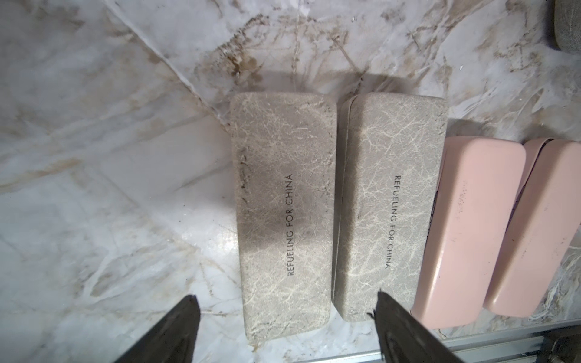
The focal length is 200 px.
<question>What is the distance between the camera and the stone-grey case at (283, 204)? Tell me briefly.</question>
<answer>Looks like 12.8 centimetres.</answer>
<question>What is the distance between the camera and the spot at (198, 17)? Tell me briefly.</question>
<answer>Looks like 12.7 centimetres.</answer>
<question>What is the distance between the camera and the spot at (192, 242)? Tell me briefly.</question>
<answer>Looks like 15.5 centimetres.</answer>
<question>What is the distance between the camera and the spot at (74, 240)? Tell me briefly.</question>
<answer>Looks like 13.9 centimetres.</answer>
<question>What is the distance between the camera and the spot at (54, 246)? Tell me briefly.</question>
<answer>Looks like 13.7 centimetres.</answer>
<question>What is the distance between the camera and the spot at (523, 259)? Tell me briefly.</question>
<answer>Looks like 18.7 centimetres.</answer>
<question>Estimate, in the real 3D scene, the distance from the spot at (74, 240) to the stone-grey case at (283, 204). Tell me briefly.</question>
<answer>Roughly 14.4 centimetres in a straight line.</answer>
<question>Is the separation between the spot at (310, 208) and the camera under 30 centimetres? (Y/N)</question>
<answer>Y</answer>
